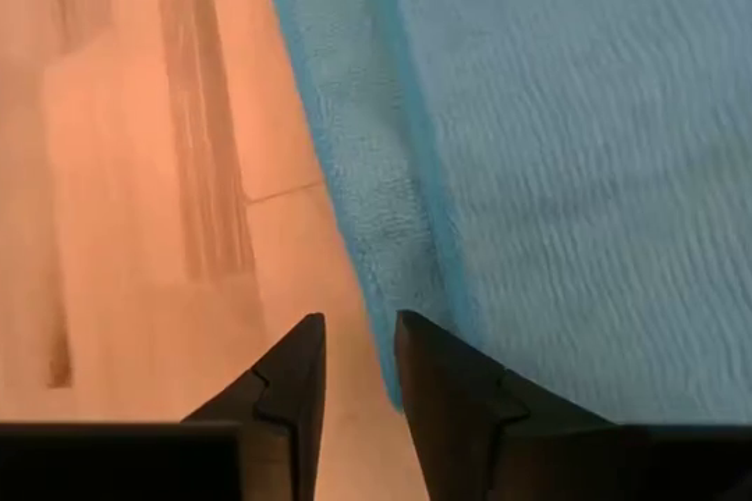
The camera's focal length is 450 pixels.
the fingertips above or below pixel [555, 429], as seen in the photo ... above
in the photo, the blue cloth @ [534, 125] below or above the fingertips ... above
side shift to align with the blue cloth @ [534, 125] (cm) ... right 4
